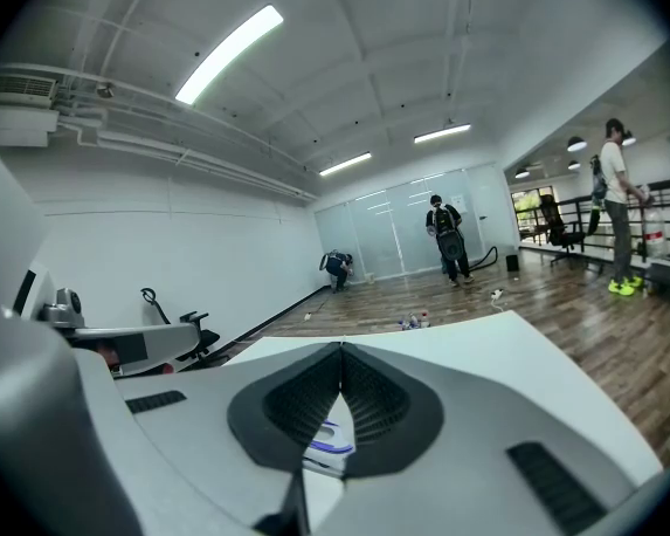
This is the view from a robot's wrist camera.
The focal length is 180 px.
Input: From the camera's point of view, is the point at x=194, y=315 or the point at x=461, y=137 farther away?
Output: The point at x=461, y=137
Input: Checking: how far is the point at x=332, y=139 from the point at x=354, y=111? I need it in meters.
Output: Around 0.82 metres
Input: depth of the point at x=385, y=245 relative to the point at x=261, y=177, how much more
I need it in meters.
Output: Around 1.51 metres
Input: What's the range from the camera to the point at x=354, y=111? I need it in meters.
Output: Around 2.81 metres
